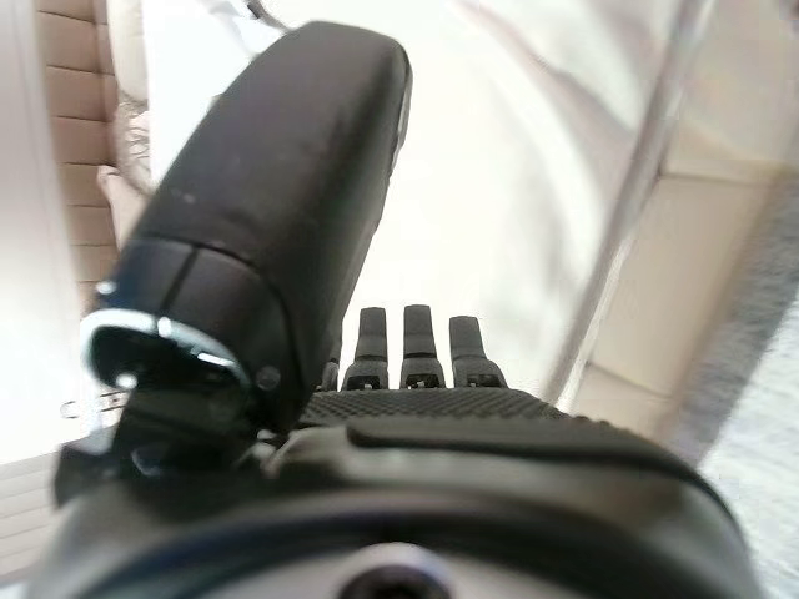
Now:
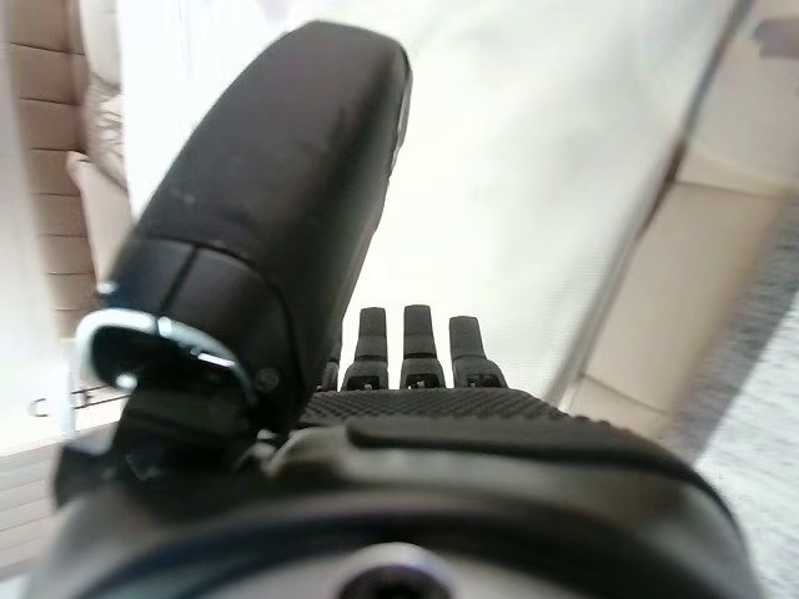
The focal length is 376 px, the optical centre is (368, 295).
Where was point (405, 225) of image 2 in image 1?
[409, 220]
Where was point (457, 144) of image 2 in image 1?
[454, 143]
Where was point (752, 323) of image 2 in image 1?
[758, 314]
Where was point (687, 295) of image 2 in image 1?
[683, 282]
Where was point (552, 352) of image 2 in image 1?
[551, 338]
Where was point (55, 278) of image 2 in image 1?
[85, 286]
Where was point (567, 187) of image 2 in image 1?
[557, 180]
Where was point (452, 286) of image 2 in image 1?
[453, 275]
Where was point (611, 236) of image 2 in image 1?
[601, 225]
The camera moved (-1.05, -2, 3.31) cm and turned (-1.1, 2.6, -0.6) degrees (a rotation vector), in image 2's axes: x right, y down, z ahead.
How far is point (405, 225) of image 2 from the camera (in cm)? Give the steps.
Match in image 1: (409, 220)
Lens distortion: small
With the camera's turn undone = (409, 220) rotated by (1.1, -2.6, 0.6) degrees = (393, 213)
Shift in x = 393 - 405 = -12 px
Pixels from centre = 393 - 368 = 25 px
Depth = (focal length · move right - pixels from centre · move ahead) / shift = (376 · (-1.05) - 25 · 3.31) / (-12) = (-394.8 - 82.75) / (-12) = -477.55 / (-12) = 39.8 cm
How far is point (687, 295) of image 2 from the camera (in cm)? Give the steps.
Match in image 1: (683, 282)
Lens distortion: small
With the camera's turn undone = (683, 282) rotated by (1.1, -2.6, 0.6) degrees = (655, 278)
Shift in x = 655 - 687 = -32 px
Pixels from centre = 655 - 368 = 287 px
Depth = (focal length · move right - pixels from centre · move ahead) / shift = (376 · (-1.05) - 287 · 3.31) / (-32) = (-394.8 - 949.97) / (-32) = -1344.77 / (-32) = 42.0 cm
